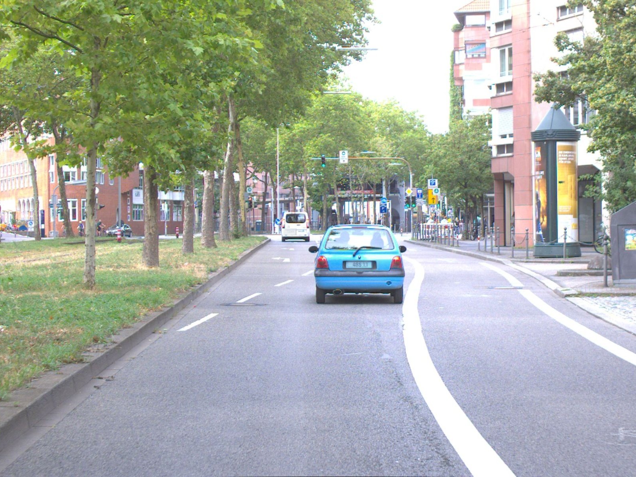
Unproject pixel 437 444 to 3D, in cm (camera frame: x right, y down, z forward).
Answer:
(81, 138, 921)

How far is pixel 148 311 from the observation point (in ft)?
60.0

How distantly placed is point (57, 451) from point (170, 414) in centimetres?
163

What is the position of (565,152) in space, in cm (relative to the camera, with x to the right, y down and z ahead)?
(845, -291, 4635)

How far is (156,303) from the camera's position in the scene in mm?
19742

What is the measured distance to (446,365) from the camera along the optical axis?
14259 millimetres

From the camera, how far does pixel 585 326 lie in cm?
1938

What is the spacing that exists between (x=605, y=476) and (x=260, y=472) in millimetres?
2051

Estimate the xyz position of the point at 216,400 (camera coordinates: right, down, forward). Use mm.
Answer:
(-839, 1328, 11262)

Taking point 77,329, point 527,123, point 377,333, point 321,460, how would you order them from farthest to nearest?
point 527,123 → point 377,333 → point 77,329 → point 321,460

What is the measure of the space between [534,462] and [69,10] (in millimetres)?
14208

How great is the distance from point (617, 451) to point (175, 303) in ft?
40.9

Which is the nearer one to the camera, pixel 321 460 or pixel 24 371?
pixel 321 460

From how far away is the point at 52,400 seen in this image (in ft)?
33.6

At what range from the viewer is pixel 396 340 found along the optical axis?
16877 mm

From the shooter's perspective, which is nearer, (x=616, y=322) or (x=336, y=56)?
(x=616, y=322)

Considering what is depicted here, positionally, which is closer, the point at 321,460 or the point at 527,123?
the point at 321,460

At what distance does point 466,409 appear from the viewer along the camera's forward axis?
35.6 ft

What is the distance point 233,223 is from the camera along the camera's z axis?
218 feet

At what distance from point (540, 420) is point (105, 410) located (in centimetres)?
334

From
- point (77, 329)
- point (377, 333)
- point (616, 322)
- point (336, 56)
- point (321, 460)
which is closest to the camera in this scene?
point (321, 460)

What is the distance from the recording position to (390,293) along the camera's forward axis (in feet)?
78.1

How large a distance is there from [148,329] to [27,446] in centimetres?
765
